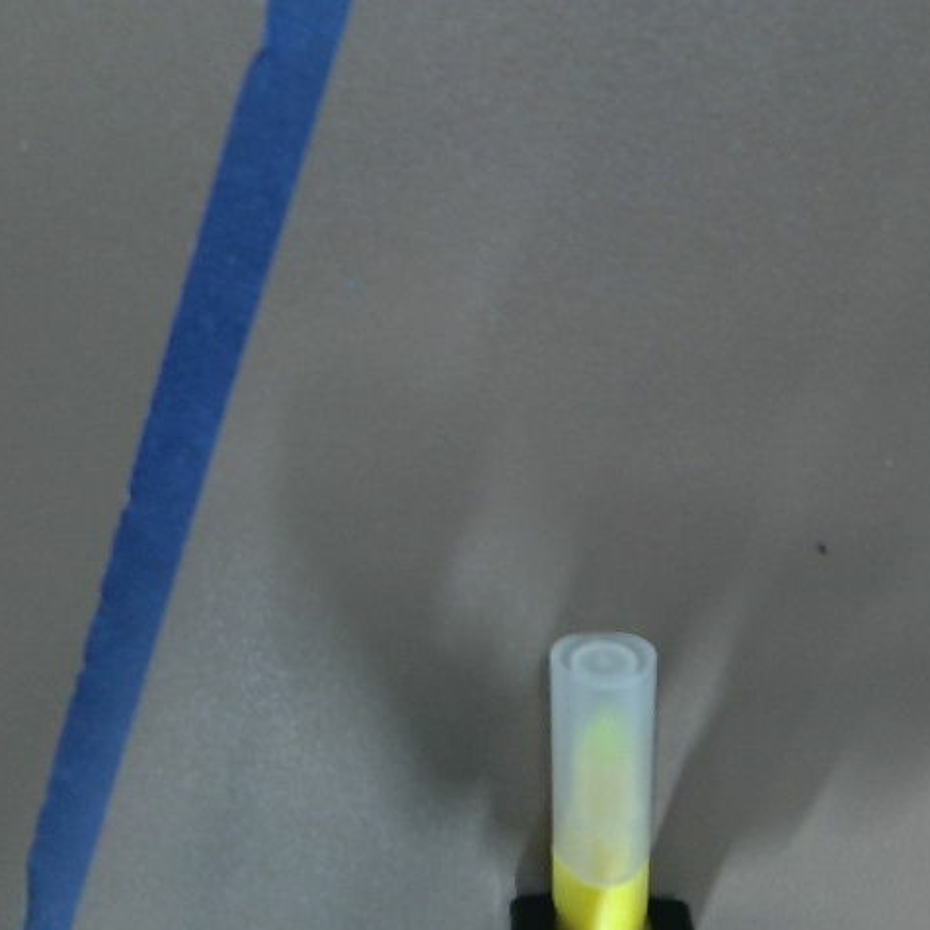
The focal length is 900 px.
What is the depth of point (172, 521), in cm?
13.2
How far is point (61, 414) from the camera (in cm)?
12.7
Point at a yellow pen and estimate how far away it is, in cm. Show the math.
Position in the image: (603, 673)
Edge pixels: (552, 784), (652, 784)
Span in the image = 652 - 552 = 100 px
Real span ≈ 1.5 cm
Depth = focal length · real span / span in the image = 900 · 1.5 / 100 = 13.5 cm
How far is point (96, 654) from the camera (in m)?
0.139
